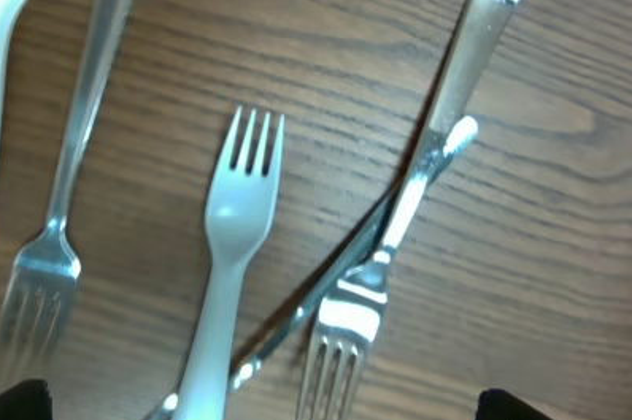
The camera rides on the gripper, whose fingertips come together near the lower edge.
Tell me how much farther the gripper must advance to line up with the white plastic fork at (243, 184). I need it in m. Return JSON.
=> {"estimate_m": 0.113}
